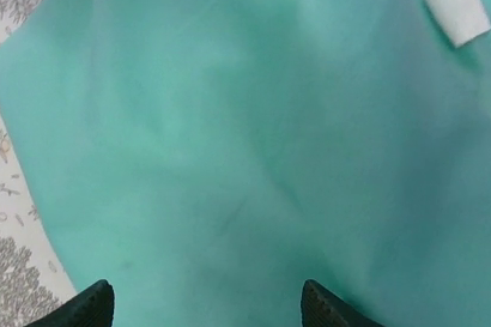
What forward distance along the tool axis separates the fingertips from the fabric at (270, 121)? (Unit: cm)

6.2

State the lateral offset of the fabric with respect to the gripper tips. (Unit: cm) Use signs: + is right.

2.3

